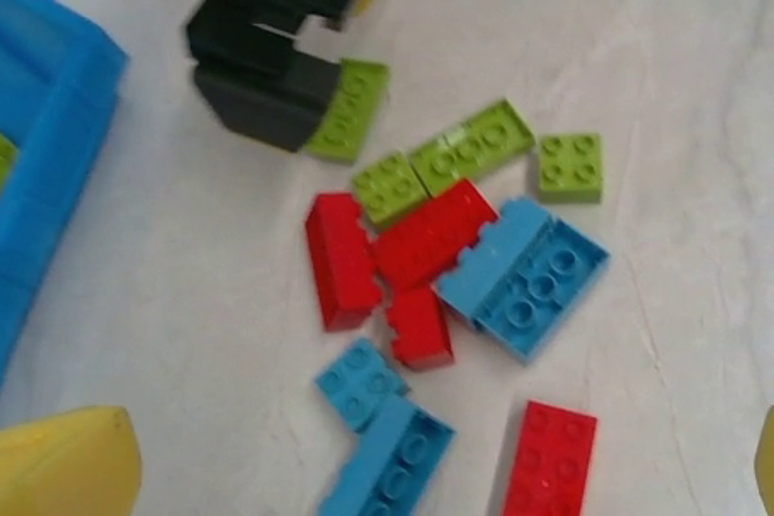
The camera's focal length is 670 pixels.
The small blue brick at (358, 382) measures 3.0 cm across.
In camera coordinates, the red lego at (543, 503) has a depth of 27.5 cm.
